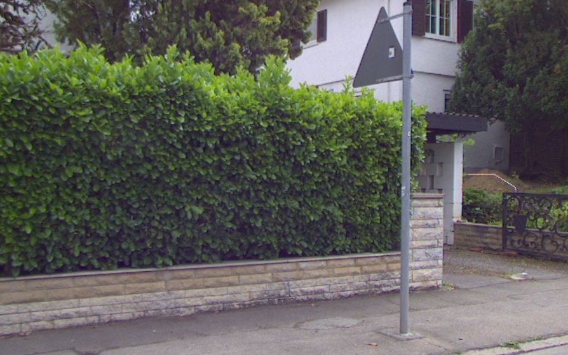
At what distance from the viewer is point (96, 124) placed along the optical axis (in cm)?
534

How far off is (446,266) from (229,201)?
444 cm

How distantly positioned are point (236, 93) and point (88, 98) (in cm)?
147

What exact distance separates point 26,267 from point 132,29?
563cm

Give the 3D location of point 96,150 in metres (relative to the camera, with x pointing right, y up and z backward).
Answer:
(-1.64, 0.23, -5.40)

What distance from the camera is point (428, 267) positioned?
7905 mm

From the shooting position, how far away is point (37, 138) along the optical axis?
507 centimetres

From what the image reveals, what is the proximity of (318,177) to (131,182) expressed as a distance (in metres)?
2.13

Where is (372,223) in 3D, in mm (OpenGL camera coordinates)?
(1032, -521, -7437)

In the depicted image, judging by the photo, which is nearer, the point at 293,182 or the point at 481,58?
the point at 293,182

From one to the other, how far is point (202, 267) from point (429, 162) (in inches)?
308

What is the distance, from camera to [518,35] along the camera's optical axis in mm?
16862

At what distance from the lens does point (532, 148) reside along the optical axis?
20.2 meters

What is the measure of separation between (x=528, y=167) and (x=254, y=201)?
14.4m

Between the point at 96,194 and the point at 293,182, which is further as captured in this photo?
the point at 293,182

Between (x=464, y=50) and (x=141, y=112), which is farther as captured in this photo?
(x=464, y=50)

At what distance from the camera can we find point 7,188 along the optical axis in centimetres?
502

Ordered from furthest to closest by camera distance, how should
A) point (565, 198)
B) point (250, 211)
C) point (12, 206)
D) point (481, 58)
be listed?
point (481, 58) > point (565, 198) > point (250, 211) > point (12, 206)

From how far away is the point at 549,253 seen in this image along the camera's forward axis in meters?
10.7

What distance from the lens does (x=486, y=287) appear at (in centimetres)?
801

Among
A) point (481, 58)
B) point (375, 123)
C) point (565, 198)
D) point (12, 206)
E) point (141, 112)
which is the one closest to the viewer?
point (12, 206)

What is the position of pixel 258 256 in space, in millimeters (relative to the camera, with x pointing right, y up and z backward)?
(-278, -800, -6638)

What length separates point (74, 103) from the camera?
206 inches
